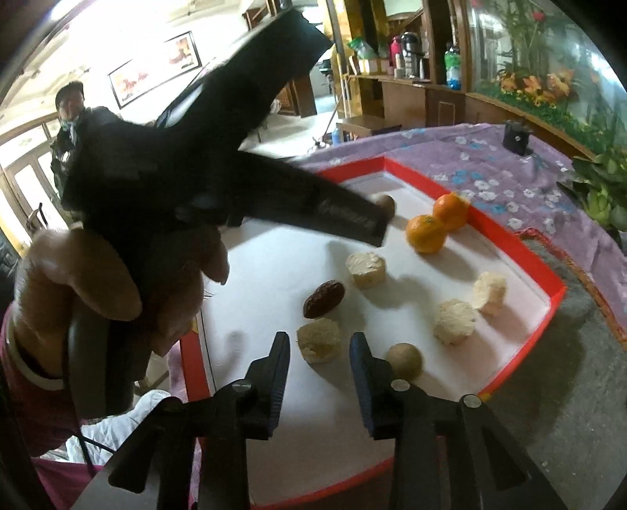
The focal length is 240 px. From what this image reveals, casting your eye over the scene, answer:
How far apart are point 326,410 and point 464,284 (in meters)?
0.135

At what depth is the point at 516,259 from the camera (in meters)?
0.156

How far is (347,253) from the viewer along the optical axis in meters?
0.199

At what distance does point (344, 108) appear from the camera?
5.852ft

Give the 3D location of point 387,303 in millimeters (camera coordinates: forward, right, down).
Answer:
(161, 50, 17)

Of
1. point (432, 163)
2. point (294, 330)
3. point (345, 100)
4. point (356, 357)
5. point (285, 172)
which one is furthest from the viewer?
point (345, 100)

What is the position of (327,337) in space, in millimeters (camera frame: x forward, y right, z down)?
(135, 7, 33)

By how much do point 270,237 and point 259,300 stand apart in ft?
0.249

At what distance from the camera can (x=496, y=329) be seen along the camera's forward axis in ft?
0.434

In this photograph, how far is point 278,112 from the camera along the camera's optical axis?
3411 millimetres

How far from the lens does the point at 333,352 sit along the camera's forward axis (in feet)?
0.442

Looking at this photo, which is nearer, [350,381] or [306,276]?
[350,381]

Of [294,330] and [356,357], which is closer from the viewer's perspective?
[356,357]

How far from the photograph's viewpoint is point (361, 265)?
16.6cm

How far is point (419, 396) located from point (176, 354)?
17.8 cm

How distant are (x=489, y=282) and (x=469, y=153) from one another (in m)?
0.320

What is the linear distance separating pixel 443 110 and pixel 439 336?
1.541 metres

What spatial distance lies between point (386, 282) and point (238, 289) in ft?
0.384

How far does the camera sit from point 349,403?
12.3cm

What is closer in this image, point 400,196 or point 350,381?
point 350,381

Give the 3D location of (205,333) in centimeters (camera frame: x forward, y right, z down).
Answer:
(16.8, -8.4, 4.2)

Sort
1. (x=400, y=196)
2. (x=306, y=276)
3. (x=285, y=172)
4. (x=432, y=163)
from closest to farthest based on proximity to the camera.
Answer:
(x=285, y=172), (x=306, y=276), (x=400, y=196), (x=432, y=163)

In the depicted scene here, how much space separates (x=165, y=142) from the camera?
0.142 ft
